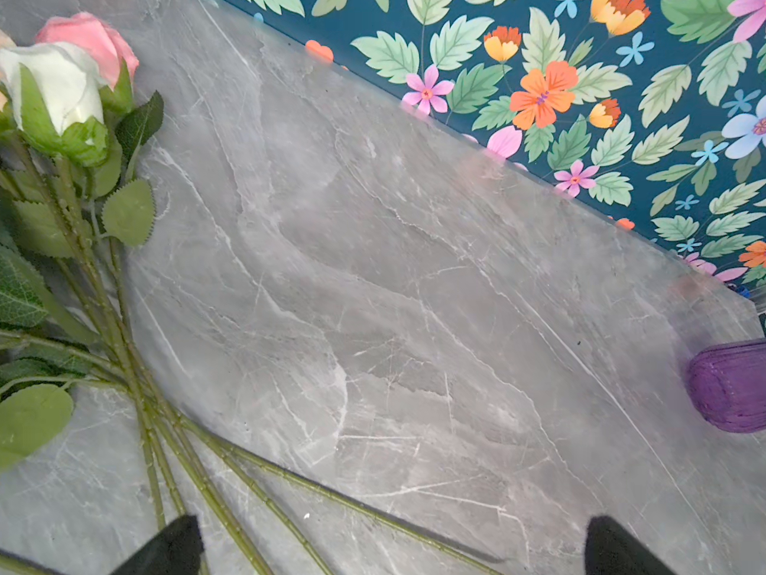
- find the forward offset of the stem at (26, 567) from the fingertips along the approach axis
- It's 2.5 in.
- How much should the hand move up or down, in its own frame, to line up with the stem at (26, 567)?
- The gripper should go 4.4 in down.
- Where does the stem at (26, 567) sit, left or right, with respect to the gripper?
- Going by the photo, left.
